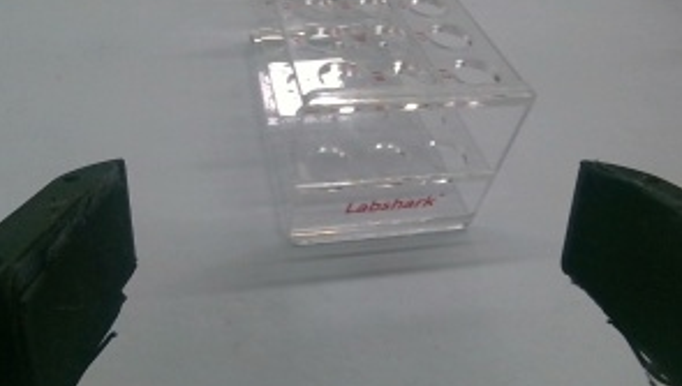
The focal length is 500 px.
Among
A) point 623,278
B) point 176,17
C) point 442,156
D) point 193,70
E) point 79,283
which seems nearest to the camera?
point 79,283

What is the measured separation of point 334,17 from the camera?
0.196m

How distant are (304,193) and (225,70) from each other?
0.127 meters

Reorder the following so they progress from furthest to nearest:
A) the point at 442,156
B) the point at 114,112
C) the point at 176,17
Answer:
the point at 176,17, the point at 114,112, the point at 442,156

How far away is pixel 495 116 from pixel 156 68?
18.9 centimetres

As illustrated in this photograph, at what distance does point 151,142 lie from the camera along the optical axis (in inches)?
9.15

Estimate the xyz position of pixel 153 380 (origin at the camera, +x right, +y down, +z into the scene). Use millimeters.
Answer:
(-61, 61, 160)

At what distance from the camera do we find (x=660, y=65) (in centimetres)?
34.2

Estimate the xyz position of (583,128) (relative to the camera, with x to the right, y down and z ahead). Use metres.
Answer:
(0.132, -0.036, 0.286)

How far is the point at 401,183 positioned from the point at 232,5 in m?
0.205

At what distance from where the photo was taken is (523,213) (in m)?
0.235

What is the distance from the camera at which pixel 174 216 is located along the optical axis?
205 mm

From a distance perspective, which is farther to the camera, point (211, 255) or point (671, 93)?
point (671, 93)

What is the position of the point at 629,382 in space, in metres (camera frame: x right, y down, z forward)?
(0.100, 0.066, 0.187)

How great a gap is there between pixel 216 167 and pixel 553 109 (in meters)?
0.192

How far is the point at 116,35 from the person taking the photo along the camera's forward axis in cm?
28.7

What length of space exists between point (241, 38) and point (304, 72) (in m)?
0.155

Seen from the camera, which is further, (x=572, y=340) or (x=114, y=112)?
(x=114, y=112)

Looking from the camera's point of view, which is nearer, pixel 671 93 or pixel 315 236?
pixel 315 236

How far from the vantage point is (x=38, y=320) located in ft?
0.201

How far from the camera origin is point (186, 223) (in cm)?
20.4

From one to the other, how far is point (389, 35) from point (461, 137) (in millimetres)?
48

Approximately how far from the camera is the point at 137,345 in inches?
6.55
